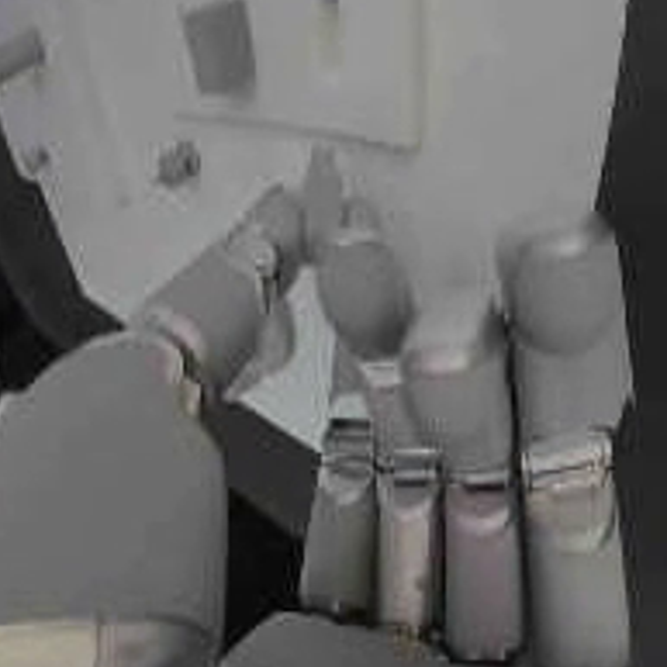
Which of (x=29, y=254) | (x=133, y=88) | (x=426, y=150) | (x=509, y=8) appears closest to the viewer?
(x=509, y=8)

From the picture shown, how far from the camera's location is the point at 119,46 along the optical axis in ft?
0.65

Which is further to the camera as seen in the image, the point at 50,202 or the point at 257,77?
the point at 50,202

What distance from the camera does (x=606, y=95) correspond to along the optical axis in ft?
0.37

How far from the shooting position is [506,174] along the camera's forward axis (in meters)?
0.14

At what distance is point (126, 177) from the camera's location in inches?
10.16

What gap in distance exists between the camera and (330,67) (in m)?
0.14

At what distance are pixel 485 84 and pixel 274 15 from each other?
6.8cm

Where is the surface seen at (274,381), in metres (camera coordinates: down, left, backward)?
(0.023, 0.035, -0.282)

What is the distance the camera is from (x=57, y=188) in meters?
0.33

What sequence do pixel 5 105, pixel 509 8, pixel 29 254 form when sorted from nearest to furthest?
pixel 509 8 < pixel 5 105 < pixel 29 254

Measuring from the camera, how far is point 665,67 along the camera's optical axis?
0.331ft

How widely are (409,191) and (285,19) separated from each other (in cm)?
6.3

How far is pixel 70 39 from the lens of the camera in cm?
20.4

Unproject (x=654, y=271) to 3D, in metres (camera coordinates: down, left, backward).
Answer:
(-0.016, -0.101, -0.131)

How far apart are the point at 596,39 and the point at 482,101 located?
1.46 inches

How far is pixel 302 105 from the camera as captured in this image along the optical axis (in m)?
0.15

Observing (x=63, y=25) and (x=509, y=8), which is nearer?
(x=509, y=8)

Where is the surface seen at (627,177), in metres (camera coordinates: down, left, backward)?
(-0.036, -0.086, -0.123)

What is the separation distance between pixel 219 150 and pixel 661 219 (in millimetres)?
171

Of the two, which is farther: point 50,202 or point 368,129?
point 50,202

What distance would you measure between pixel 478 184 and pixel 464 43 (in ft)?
0.12
